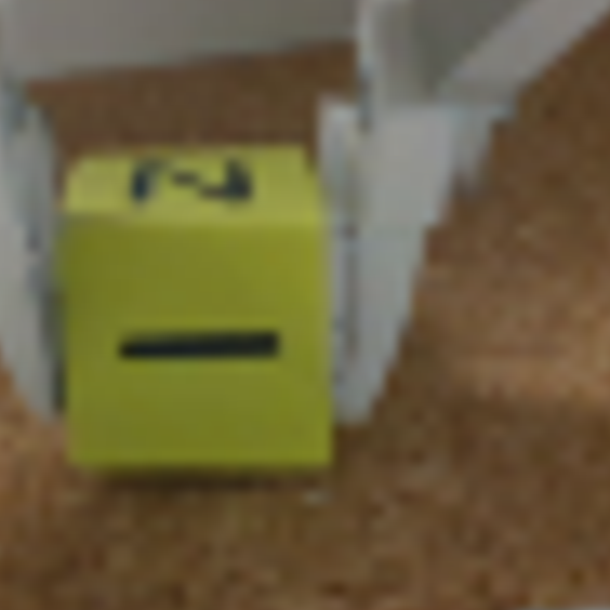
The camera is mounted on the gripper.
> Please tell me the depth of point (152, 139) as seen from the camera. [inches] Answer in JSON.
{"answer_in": 13.4}
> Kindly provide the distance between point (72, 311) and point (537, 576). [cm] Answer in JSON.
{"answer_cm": 6.3}
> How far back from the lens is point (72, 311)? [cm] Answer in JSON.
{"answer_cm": 16.8}
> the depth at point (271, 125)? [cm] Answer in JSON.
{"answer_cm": 34.0}
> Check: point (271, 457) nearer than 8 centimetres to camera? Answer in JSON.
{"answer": false}
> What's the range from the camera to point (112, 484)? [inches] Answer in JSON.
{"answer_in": 6.8}
